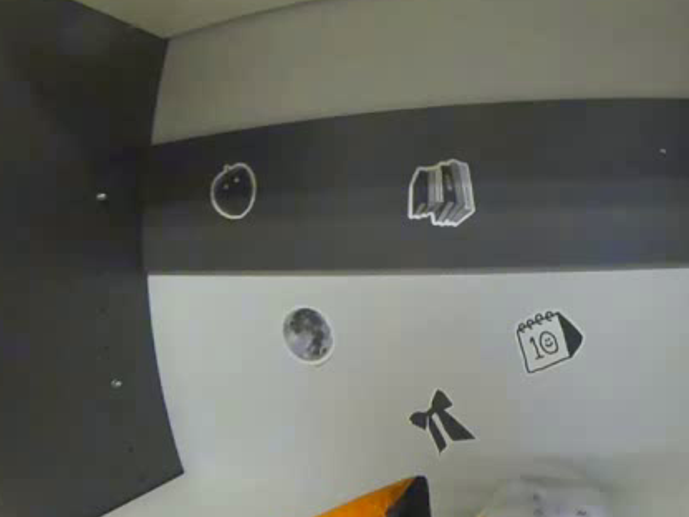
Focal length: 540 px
From the lens, the spot at (312, 330) is about 37.9 centimeters away.
The distance separating the spot at (668, 380) and the spot at (267, 469) is roughly 32.1 centimeters.
Between the spot at (267, 469) and the spot at (668, 380), the one that comes first in depth is the spot at (668, 380).
